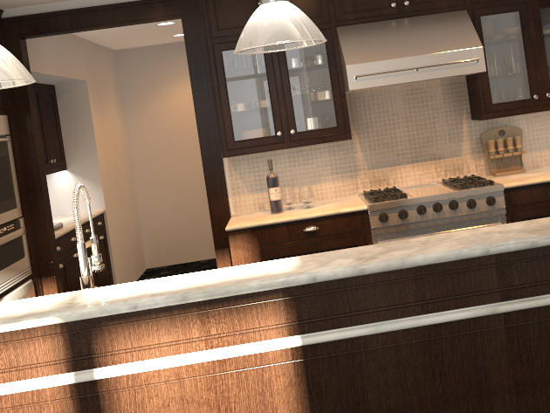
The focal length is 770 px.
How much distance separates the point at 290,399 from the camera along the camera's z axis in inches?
96.3

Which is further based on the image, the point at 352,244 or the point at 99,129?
the point at 99,129

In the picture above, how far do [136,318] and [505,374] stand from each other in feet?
3.77

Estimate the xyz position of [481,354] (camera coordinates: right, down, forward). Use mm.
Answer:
(645, 459, 2427)

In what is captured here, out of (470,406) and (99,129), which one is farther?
(99,129)

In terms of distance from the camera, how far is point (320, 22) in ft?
17.2

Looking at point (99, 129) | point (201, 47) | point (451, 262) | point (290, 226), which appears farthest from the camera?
point (99, 129)

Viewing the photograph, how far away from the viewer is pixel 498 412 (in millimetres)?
2449

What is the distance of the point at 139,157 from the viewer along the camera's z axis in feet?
30.2

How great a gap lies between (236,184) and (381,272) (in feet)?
11.1

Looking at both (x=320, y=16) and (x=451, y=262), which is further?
(x=320, y=16)

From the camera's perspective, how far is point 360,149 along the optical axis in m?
5.64

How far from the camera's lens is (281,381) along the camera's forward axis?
8.00 feet

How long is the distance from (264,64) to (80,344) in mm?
3218

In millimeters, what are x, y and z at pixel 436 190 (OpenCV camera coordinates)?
(1111, -105, 5246)

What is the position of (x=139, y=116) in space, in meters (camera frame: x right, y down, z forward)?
(-1.59, -1.06, 9.15)

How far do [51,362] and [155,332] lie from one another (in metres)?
0.31

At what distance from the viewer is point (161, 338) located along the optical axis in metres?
2.43

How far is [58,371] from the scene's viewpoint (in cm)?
243

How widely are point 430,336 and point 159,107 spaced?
7142 mm

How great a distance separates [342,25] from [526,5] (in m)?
1.32

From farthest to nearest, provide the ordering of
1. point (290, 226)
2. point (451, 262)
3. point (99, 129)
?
point (99, 129)
point (290, 226)
point (451, 262)

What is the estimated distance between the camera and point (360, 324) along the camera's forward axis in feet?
7.90
